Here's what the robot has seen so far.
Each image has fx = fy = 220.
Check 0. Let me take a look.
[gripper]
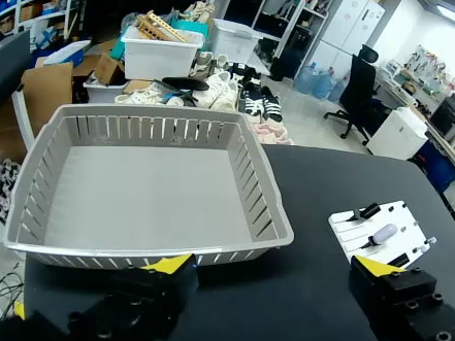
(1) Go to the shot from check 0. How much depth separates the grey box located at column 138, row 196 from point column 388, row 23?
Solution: 73.0 inches.
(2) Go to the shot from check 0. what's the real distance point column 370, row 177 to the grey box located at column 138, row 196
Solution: 21.3 inches.
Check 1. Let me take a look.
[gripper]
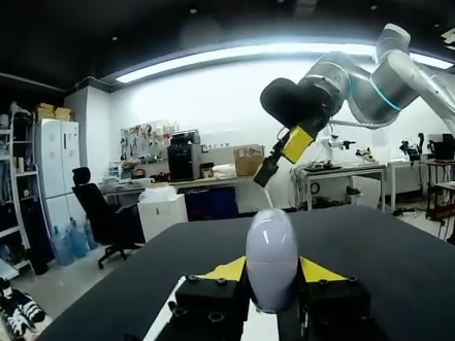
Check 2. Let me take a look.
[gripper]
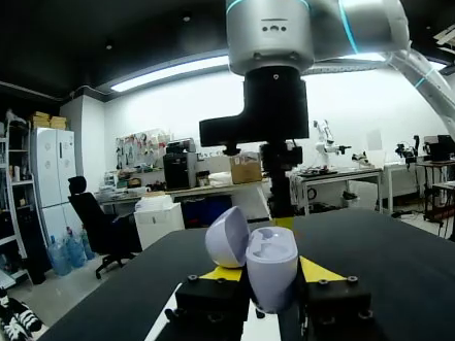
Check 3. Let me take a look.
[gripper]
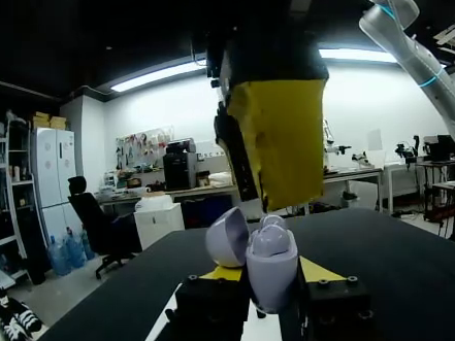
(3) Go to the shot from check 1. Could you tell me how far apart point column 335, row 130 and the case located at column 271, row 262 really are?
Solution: 110.7 inches.
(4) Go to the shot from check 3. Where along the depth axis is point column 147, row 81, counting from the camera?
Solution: 122.6 inches.
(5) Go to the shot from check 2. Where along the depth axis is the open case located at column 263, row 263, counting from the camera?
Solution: 3.5 inches.
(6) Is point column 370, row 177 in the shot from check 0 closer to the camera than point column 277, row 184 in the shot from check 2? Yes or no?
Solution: No.
